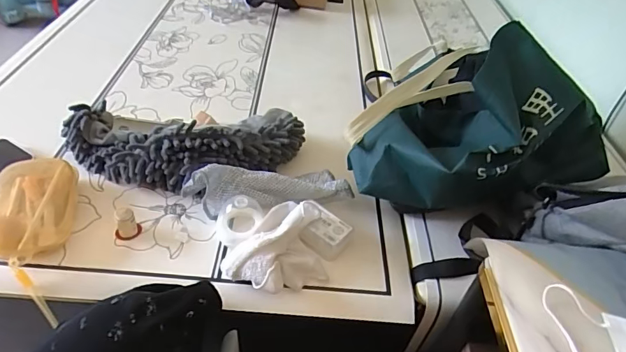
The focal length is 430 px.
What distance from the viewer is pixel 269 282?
1.510 feet

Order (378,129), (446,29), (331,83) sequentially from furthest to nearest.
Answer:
(446,29), (331,83), (378,129)

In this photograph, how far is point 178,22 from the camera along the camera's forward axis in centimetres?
98.4

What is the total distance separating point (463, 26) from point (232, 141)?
86.4 cm

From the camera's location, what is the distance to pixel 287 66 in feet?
2.853

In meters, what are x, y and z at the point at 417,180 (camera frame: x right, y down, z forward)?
(0.120, 0.006, 0.491)

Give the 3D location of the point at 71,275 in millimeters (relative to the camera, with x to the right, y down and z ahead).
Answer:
(-270, 111, 475)

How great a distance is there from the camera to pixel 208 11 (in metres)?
1.012

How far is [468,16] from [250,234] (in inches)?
40.84

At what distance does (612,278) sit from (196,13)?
38.45 inches

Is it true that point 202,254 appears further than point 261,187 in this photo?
No

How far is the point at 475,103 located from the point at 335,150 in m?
0.230

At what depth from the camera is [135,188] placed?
574 millimetres

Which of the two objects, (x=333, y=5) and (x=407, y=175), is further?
(x=333, y=5)

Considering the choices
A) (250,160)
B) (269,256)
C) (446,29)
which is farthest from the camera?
(446,29)

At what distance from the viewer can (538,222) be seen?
1.553ft

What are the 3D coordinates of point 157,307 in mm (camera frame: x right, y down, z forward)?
(-144, 122, 395)

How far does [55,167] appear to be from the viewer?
1.818 ft

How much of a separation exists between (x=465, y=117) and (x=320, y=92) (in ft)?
1.144

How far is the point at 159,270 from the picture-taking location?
0.488 m

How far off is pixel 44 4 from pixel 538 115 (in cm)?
194.2

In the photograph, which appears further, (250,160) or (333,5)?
(333,5)

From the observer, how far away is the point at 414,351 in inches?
22.69
